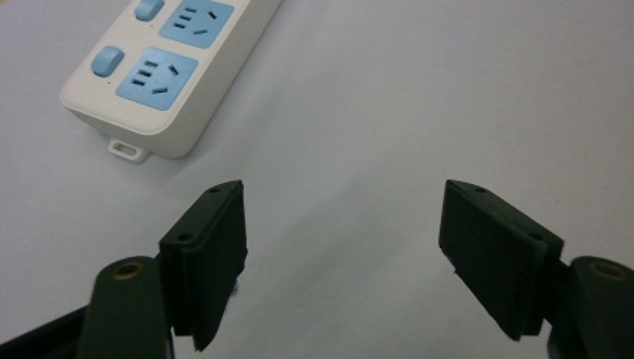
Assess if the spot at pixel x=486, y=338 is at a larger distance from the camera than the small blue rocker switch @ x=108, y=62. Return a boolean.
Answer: false
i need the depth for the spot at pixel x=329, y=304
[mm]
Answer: Looks like 152 millimeters.
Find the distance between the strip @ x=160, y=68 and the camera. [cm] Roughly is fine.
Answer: Looks like 17 centimeters.
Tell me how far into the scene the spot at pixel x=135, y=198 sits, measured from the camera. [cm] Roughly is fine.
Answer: I'd estimate 18 centimeters.
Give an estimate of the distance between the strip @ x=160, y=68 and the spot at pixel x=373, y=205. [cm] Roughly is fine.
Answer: The distance is about 13 centimeters.
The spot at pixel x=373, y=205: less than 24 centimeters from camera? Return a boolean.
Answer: true
